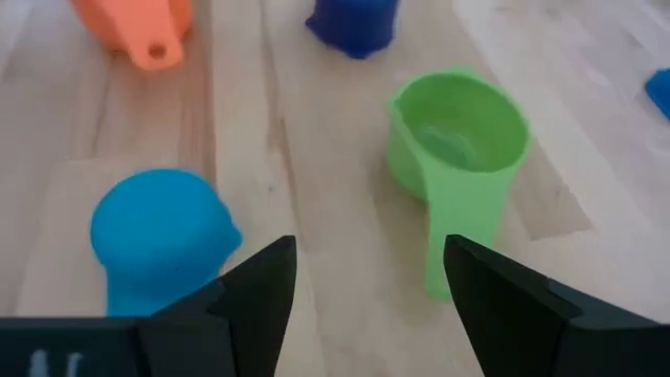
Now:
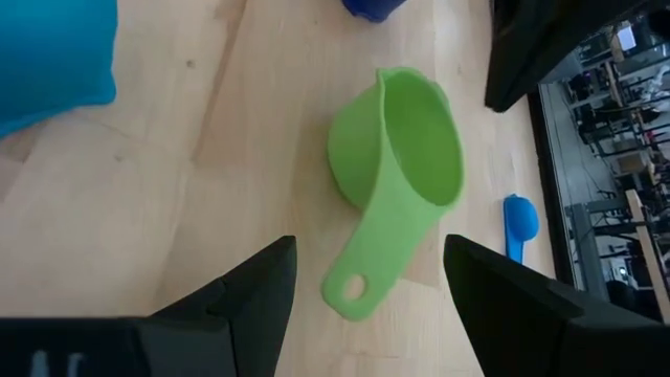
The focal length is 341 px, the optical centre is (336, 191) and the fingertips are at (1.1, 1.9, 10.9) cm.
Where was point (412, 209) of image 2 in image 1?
[476, 186]
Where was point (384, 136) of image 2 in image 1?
[417, 152]
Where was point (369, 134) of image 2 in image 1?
[408, 153]
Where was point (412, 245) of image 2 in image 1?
[496, 214]
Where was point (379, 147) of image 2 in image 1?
[417, 161]
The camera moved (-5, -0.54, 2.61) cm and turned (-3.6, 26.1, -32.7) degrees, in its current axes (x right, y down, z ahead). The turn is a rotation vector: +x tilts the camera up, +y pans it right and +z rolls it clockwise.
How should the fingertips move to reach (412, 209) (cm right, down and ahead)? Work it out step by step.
Match in image 1: (476, 186)
Lens distortion: small
Without the rotation = (476, 186) rotated by (3.6, -26.1, 32.7) degrees = (309, 196)
Shift in x = 309 - 412 = -103 px
Pixels from centre = 309 - 336 = -27 px
Depth = (focal length · move right - pixels from centre · move ahead) / shift = (341 · (-5) - (-27) · 2.61) / (-103) = (-1705 - (-70.47)) / (-103) = -1634.53 / (-103) = 15.9 cm
Right of the camera = (x - centre x) · depth / focal length = (412 - 336) · 15.9 / 341 = 3.5 cm
Down from the camera = (y - centre y) · depth / focal length = (209 - 191) · 15.9 / 341 = 0.8 cm
From the fingertips = (right, down, depth) - fingertips = (3.5, 0.8, 15.9) - (1.1, 1.9, 10.9) = (2.4, -1.1, 5.0) cm
Between the fingers? no
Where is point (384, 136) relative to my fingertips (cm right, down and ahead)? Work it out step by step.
Match in image 1: (417, 152)
Lens distortion: small
Without the rotation = (417, 152) rotated by (3.6, -26.1, 32.7) degrees = (282, 138)
Shift in x = 282 - 384 = -102 px
Pixels from centre = 282 - 336 = -54 px
Depth = (focal length · move right - pixels from centre · move ahead) / shift = (341 · (-5) - (-54) · 2.61) / (-102) = (-1705 - (-140.94)) / (-102) = -1564.06 / (-102) = 15.3 cm
Right of the camera = (x - centre x) · depth / focal length = (384 - 336) · 15.3 / 341 = 2.2 cm
Down from the camera = (y - centre y) · depth / focal length = (136 - 191) · 15.3 / 341 = -2.5 cm
From the fingertips = (right, down, depth) - fingertips = (2.2, -2.5, 15.3) - (1.1, 1.9, 10.9) = (1.1, -4.4, 4.4) cm
Between the fingers? no
